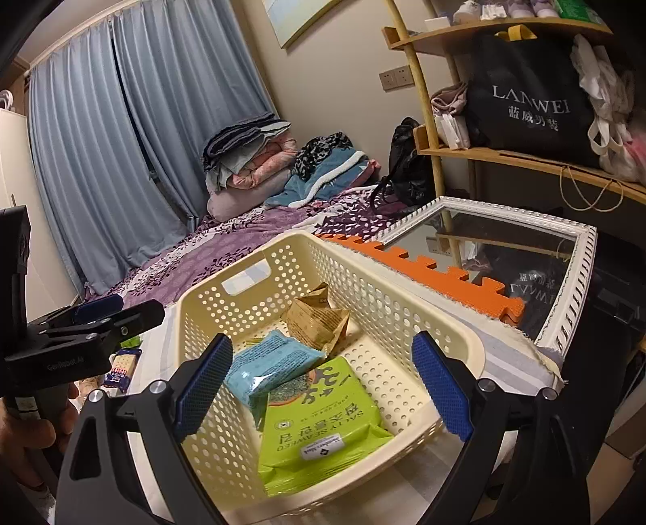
**Let me know the depth of the spot at pixel (244, 434). [centimeters] Leave out the unit.**
19.8

**Estimate how far from the lens the spot at pixel (133, 374) is. [centimeters] Leave out the unit.**
34.3

**The spot at pixel (196, 155) closer than the spot at pixel (168, 328)?**
no

**What's nearer the camera in this picture, the spot at pixel (463, 233) or the spot at pixel (137, 260)?**
spot at pixel (463, 233)

**What is the depth value of the spot at pixel (370, 172) in centimeters? Leave out the unit.**
117.8

